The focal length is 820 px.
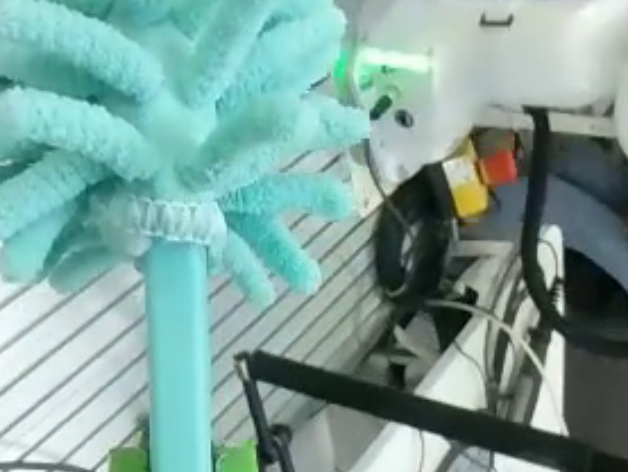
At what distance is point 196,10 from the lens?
121mm

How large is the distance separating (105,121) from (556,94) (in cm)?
73.1

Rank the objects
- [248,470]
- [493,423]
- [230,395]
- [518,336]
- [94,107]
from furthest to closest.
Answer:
1. [518,336]
2. [230,395]
3. [493,423]
4. [248,470]
5. [94,107]

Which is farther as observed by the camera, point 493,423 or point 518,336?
point 518,336

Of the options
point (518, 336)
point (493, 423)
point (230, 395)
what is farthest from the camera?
point (518, 336)

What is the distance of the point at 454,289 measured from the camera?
1.045m

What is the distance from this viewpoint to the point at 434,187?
3.266ft

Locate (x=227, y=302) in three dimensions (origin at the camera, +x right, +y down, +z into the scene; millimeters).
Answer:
(-80, 63, 770)

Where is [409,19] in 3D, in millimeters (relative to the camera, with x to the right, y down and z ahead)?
(104, -225, 843)

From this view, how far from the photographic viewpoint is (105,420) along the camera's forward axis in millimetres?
663

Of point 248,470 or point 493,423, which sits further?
point 493,423

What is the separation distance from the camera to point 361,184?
35.72 inches

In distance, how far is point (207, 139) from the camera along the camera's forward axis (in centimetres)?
12.4

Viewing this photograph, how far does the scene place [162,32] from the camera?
4.77 inches

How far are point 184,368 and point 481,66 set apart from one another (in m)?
0.730

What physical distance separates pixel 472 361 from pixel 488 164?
0.786 feet

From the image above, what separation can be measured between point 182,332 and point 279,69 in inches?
1.76

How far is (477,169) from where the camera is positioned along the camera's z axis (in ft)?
3.247

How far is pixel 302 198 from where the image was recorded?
142 millimetres

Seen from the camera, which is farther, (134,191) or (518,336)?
(518,336)

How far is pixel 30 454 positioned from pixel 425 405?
12.00 inches

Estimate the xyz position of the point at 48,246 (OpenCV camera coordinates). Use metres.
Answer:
(-0.041, 0.001, 0.122)

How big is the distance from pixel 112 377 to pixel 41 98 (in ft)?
1.934
